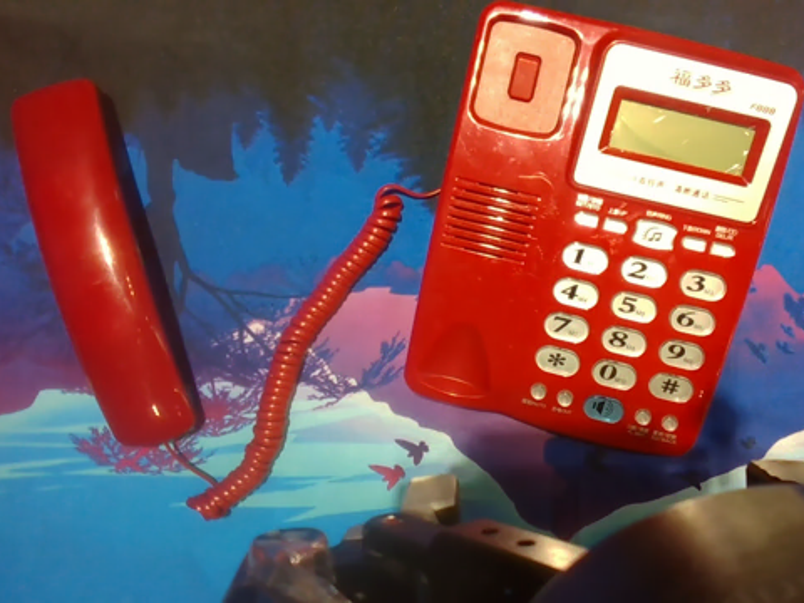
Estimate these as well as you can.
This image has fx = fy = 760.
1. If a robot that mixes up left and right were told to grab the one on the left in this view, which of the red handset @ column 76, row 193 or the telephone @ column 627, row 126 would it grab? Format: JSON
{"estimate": "the telephone"}
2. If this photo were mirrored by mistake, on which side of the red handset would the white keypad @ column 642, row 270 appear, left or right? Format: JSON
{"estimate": "left"}
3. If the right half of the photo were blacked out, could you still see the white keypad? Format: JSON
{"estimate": "no"}
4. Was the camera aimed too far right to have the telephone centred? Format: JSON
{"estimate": "no"}
